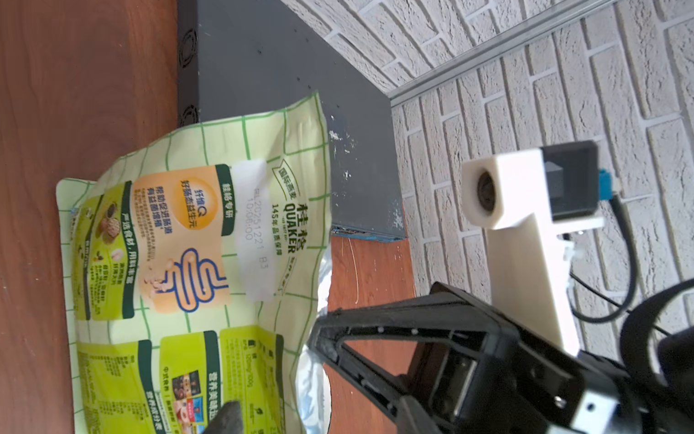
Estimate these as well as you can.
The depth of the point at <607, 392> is 0.117 metres.
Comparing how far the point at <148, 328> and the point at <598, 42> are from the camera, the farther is the point at <598, 42>.
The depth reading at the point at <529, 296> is 0.147 metres.
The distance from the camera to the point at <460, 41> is 0.681 metres.
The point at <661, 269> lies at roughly 0.553 metres from the camera.
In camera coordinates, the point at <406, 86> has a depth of 0.783 metres.
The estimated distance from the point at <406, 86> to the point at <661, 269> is 0.586 metres.
